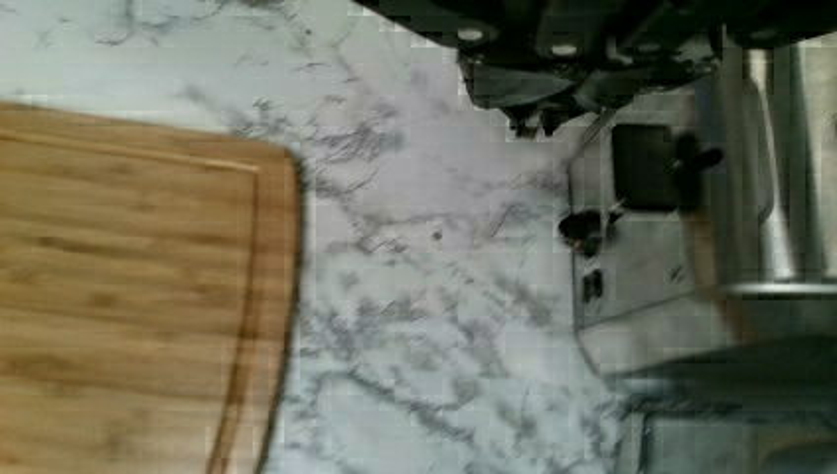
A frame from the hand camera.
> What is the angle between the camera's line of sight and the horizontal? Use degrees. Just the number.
74
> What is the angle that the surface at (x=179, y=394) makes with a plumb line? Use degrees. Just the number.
89
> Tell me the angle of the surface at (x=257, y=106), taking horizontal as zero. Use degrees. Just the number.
0
